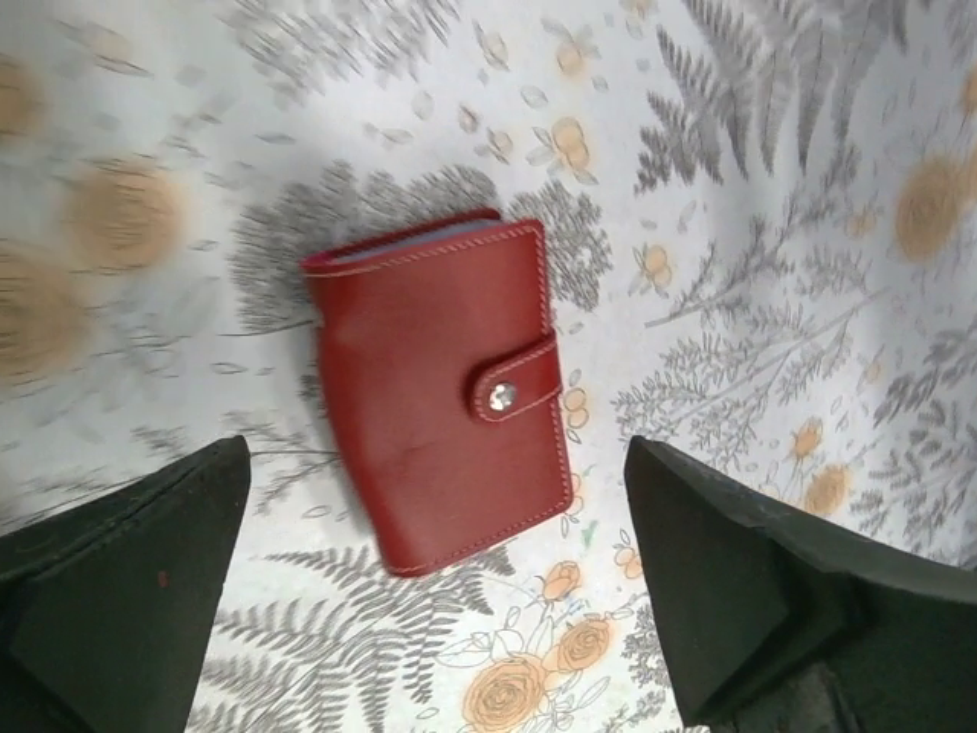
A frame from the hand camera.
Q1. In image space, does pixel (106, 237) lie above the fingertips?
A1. Yes.

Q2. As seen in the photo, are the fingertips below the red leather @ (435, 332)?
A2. Yes.

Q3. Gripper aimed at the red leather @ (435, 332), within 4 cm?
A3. Yes.

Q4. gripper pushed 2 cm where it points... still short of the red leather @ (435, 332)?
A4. Yes.

